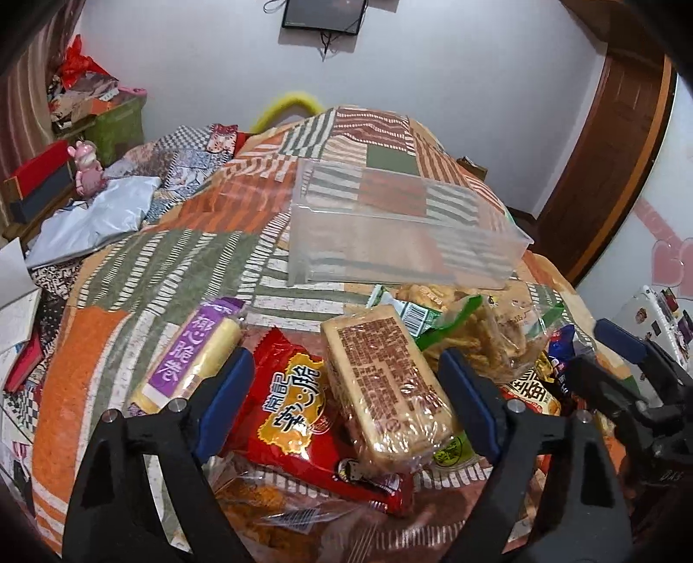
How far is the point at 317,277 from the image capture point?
9.30 inches

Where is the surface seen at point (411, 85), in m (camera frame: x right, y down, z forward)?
(0.371, -1.132, 1.217)

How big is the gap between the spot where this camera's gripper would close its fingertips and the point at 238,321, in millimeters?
90

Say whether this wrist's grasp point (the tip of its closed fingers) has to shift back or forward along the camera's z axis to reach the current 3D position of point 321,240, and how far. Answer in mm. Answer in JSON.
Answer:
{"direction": "forward", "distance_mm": 80}

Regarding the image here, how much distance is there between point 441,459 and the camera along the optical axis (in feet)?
0.406

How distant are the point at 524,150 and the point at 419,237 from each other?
6.817 feet

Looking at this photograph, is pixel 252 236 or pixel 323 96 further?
pixel 323 96

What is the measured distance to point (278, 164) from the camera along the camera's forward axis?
405 millimetres

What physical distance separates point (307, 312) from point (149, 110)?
5.897 feet

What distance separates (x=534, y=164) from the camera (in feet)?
5.327

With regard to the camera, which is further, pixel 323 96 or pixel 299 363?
pixel 323 96

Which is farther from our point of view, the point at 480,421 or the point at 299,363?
the point at 299,363

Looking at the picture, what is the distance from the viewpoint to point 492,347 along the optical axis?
13.0cm

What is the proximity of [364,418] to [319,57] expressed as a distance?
1591 millimetres

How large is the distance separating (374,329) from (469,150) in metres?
1.901

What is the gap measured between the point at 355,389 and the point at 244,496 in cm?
9.9

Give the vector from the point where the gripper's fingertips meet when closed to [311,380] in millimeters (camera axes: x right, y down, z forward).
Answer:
(-21, 23, 15)

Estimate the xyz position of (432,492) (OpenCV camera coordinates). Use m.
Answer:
(0.050, 0.127, 0.115)

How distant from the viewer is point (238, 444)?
0.110 metres

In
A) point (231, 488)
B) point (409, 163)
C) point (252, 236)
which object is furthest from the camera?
point (409, 163)

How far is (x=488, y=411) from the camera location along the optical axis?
6.7 cm

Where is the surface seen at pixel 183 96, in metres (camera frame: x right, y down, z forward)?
(-0.960, -1.071, 1.056)

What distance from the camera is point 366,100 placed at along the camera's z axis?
1280 mm

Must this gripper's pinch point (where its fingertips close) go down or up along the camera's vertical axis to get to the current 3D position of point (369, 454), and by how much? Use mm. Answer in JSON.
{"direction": "down", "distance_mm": 26}

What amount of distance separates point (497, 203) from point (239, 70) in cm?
144.8

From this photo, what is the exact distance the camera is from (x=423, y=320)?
178mm

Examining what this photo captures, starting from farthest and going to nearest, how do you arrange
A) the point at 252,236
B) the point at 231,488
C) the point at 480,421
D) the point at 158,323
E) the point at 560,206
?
the point at 560,206 > the point at 252,236 > the point at 158,323 > the point at 231,488 > the point at 480,421
